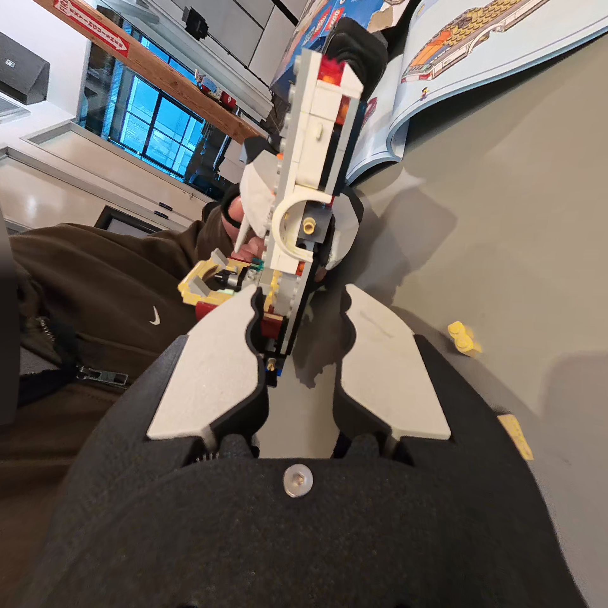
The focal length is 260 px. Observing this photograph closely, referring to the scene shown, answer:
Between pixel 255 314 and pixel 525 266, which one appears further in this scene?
pixel 525 266

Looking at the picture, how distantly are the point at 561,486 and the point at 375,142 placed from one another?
0.261m

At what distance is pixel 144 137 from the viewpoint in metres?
4.293

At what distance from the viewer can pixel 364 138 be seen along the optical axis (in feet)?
0.839

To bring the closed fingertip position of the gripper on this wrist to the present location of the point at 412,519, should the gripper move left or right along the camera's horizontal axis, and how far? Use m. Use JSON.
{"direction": "right", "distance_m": 0.020}

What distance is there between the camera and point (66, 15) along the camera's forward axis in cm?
187.5

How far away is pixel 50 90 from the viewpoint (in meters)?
3.092

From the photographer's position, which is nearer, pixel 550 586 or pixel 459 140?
pixel 550 586

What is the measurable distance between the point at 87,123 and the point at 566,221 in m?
5.337

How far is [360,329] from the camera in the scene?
0.095 m

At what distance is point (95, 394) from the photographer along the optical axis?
0.764 ft

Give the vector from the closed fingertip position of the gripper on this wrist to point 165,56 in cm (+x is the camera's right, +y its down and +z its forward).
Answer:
(-236.5, -420.3, 420.2)

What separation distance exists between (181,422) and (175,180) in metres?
4.455

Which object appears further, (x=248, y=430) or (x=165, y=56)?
(x=165, y=56)

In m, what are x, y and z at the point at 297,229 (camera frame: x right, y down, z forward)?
(-0.003, -0.035, 0.120)

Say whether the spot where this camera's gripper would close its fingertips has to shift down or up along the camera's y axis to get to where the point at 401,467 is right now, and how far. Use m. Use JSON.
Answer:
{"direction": "down", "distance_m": 0.042}

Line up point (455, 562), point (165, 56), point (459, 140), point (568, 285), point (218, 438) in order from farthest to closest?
point (165, 56), point (459, 140), point (568, 285), point (218, 438), point (455, 562)

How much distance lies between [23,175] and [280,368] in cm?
365.5

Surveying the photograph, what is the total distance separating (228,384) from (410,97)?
0.769ft

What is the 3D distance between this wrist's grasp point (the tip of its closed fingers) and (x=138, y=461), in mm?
104

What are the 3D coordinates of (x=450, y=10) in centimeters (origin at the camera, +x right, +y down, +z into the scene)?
(10.8, -21.7, 18.9)

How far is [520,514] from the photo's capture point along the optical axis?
0.159 feet

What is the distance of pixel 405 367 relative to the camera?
0.079 m

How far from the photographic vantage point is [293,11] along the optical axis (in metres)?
4.365

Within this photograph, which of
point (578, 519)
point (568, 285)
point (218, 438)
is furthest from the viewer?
point (568, 285)

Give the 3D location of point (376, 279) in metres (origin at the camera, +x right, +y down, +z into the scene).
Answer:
(0.058, -0.020, 0.202)

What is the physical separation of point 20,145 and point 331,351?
385.4 centimetres
